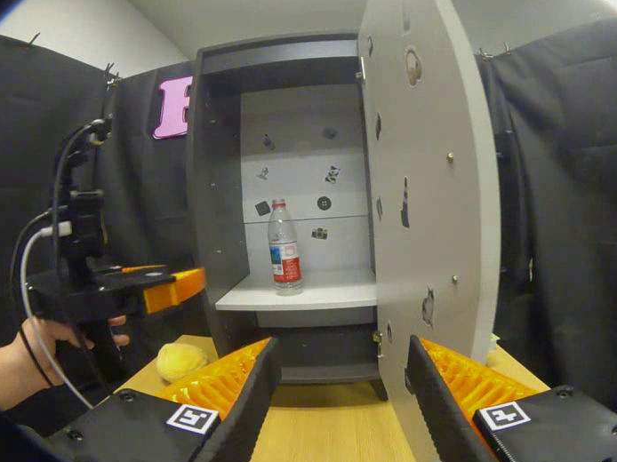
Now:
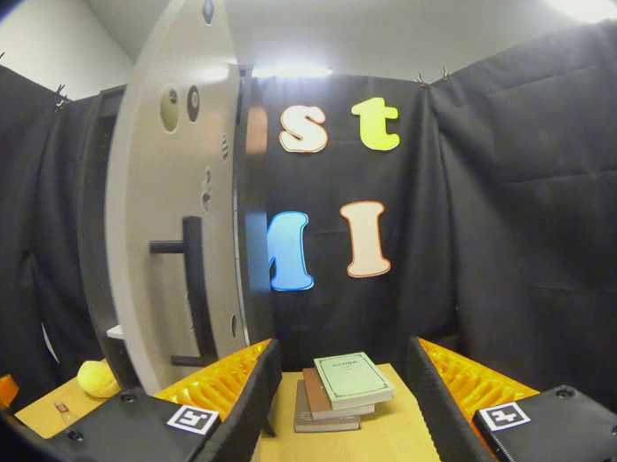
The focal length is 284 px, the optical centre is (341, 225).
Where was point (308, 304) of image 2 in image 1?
hidden
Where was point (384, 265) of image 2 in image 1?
hidden
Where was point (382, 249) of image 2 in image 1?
hidden
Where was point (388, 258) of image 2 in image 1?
hidden
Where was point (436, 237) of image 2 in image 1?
[513, 198]
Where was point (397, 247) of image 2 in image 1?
hidden
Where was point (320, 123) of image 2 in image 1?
hidden
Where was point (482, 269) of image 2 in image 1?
[556, 227]
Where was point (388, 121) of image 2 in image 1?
hidden
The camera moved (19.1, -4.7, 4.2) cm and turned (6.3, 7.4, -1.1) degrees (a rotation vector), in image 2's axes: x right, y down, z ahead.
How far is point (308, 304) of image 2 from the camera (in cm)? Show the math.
Same point in image 1: hidden, so can't triangulate
Estimated depth ≈ 96.2 cm
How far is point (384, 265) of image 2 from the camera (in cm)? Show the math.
Same point in image 1: hidden, so can't triangulate
Estimated depth ≈ 103.8 cm
